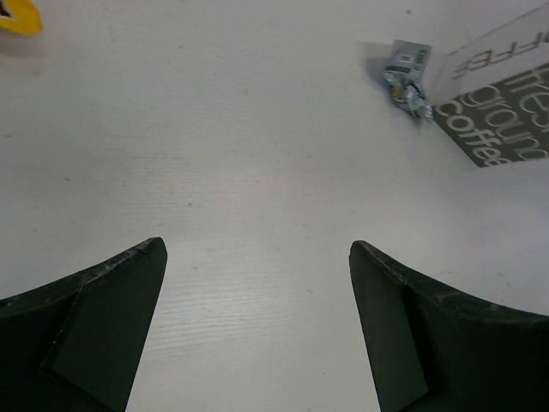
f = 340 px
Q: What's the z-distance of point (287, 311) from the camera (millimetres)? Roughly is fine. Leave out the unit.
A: 330
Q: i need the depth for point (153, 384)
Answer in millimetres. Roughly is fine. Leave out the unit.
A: 276
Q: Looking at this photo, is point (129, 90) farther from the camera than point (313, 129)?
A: No.
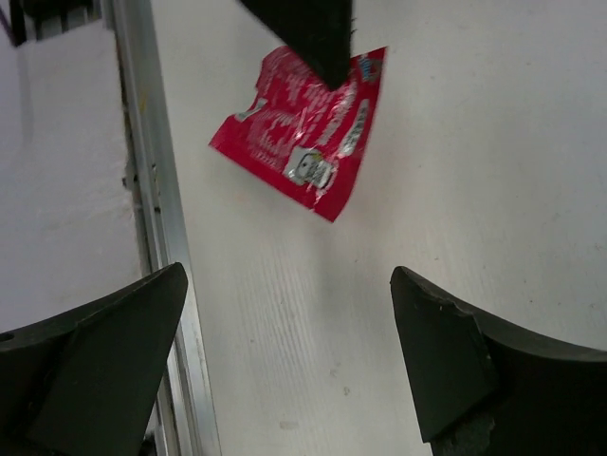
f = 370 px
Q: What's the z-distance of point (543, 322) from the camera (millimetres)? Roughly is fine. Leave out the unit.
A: 251
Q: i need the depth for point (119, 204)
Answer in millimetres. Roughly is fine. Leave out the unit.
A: 324
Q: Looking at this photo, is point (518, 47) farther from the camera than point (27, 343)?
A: Yes.
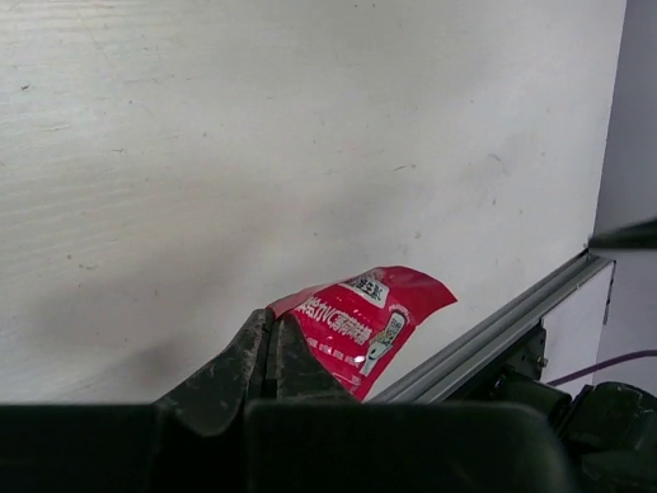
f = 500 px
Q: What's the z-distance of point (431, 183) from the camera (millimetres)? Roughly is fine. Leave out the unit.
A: 343
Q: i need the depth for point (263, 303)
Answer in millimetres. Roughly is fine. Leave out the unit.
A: 259
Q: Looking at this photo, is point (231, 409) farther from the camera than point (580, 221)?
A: No.
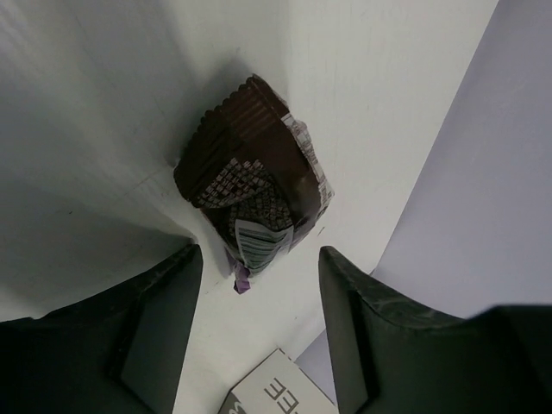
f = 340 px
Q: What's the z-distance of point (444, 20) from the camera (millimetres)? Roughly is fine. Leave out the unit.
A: 183
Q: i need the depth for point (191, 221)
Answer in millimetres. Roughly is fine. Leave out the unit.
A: 137
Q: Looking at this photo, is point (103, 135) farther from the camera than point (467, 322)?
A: Yes.
